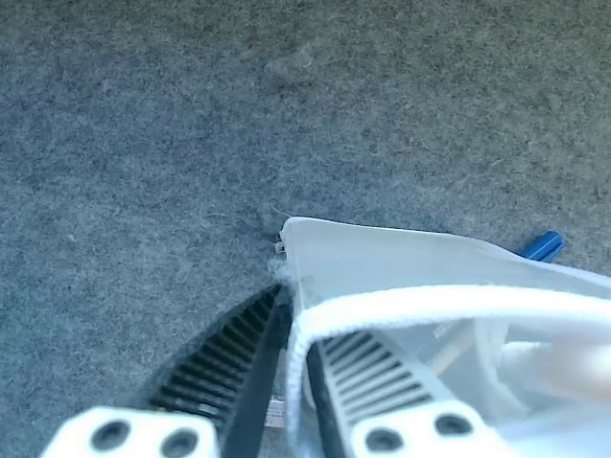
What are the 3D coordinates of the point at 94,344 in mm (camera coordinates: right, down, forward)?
(-132, 72, 271)

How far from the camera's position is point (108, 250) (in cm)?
27.8

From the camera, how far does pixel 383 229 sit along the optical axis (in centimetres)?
28.8

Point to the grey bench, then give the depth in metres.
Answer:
[144,143], 0.287 metres

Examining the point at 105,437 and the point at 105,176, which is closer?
the point at 105,437

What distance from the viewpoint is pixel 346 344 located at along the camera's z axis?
0.103 meters

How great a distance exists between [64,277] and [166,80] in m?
0.144

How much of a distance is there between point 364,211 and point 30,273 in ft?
0.714

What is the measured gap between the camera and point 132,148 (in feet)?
0.939

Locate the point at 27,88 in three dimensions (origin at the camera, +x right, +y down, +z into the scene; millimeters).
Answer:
(-184, -93, 287)

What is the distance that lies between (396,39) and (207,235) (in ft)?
0.616

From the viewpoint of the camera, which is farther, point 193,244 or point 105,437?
point 193,244

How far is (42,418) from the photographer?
10.43 inches

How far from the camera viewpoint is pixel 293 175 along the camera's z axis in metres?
0.290

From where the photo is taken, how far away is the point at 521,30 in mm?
309

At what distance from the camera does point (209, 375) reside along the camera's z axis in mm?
92

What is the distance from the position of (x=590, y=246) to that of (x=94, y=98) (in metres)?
0.346
